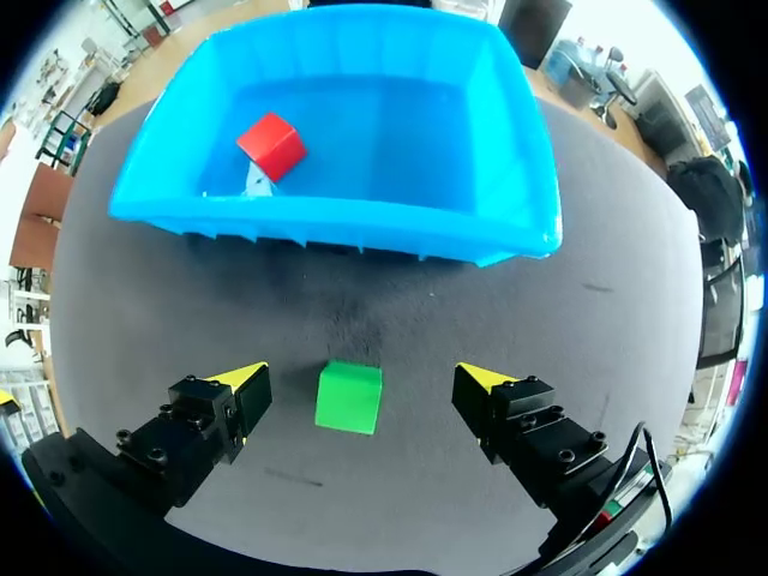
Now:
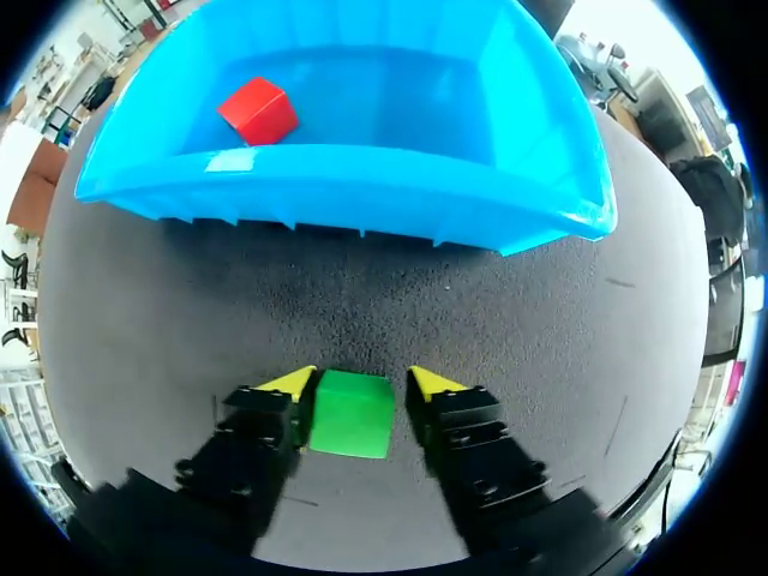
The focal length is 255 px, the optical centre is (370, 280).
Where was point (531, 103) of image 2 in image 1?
[505, 135]
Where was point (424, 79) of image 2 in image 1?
[416, 107]
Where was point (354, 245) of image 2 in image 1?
[355, 259]
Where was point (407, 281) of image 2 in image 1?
[398, 288]
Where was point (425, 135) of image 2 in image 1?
[415, 162]
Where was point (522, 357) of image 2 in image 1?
[499, 353]
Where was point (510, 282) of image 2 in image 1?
[487, 289]
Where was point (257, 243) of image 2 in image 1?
[273, 256]
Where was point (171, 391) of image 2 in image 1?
hidden
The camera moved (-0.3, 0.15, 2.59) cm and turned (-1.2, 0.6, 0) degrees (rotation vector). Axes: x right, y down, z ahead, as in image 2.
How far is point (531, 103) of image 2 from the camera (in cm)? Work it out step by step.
Match in image 1: (505, 135)
Lens distortion: too large to triangulate
Depth by eye ≈ 7.6 cm
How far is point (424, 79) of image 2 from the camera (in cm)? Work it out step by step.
Match in image 1: (416, 107)
Lens distortion: too large to triangulate
Depth by eye ≈ 12.7 cm
